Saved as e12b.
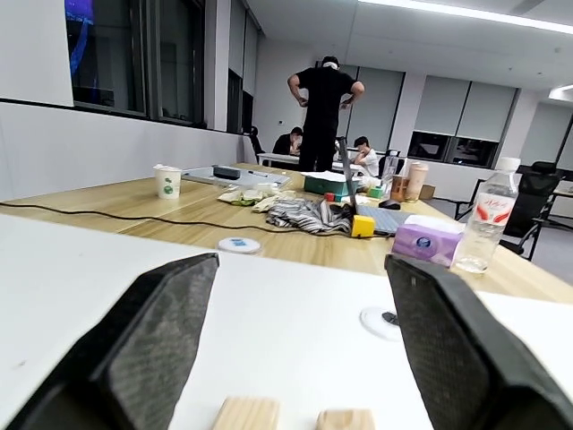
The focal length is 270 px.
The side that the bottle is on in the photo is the right.
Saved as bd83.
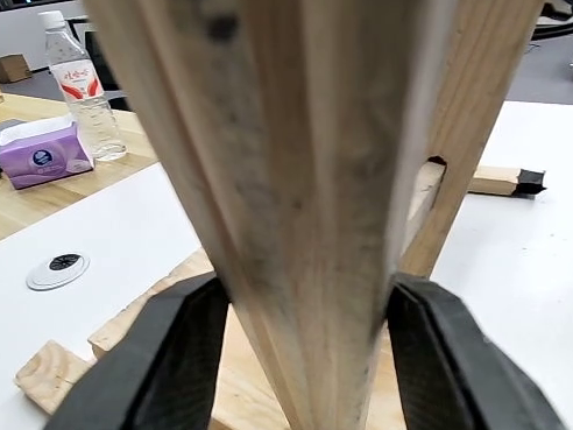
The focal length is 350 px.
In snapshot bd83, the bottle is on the left.
